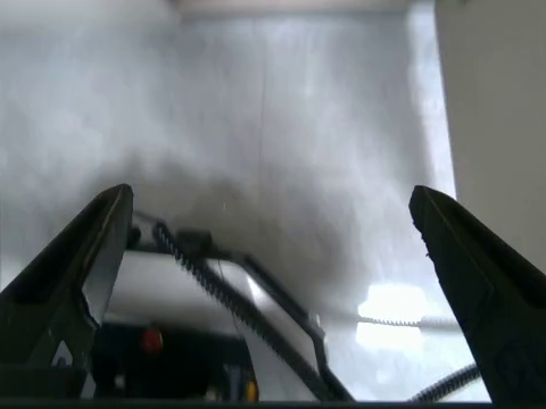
the spot at <133, 252> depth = 46.8 centimetres.
direct distance the spot at <299, 141>–the spot at <388, 119> = 15.8 centimetres.
est. distance the spot at <209, 35> to the spot at <21, 152> = 45.5 centimetres.
distance from camera to the spot at <388, 119> = 66.8 centimetres.
